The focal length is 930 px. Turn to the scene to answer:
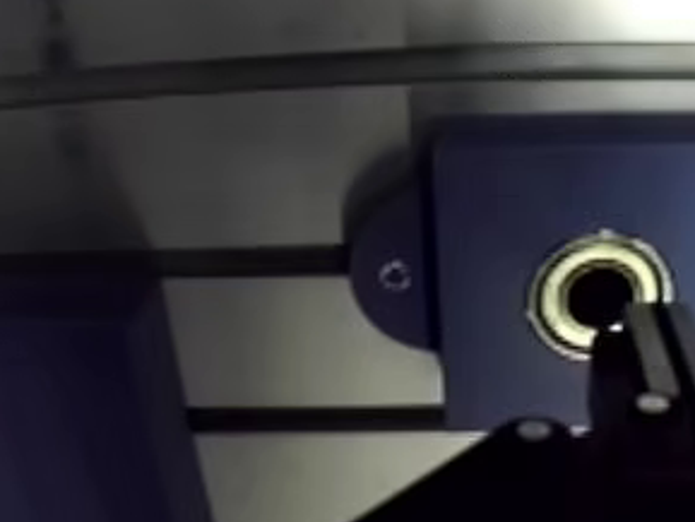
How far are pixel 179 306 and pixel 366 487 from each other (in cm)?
7.7

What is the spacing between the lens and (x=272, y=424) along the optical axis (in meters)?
0.27

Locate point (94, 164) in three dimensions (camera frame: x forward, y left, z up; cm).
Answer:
(23.4, 6.6, 2.5)

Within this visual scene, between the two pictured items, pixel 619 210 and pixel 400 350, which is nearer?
pixel 619 210

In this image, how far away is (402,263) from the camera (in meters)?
0.23

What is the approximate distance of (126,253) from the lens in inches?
9.66

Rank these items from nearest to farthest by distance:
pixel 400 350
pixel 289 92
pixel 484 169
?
1. pixel 484 169
2. pixel 289 92
3. pixel 400 350

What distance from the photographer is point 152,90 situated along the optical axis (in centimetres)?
22.9

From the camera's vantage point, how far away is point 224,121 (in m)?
0.23

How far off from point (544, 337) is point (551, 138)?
47 millimetres

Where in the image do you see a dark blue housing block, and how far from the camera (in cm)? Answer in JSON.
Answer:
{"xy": [501, 198], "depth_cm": 19.9}

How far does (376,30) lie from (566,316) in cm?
8.0

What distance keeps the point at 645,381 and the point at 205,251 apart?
139mm

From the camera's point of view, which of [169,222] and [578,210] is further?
[169,222]

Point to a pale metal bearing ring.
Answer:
[578, 299]

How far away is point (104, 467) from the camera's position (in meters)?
0.27

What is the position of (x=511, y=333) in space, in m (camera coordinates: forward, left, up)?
(0.213, -0.038, -0.017)

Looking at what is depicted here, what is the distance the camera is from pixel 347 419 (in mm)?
266

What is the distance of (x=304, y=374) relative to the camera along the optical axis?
10.04 inches
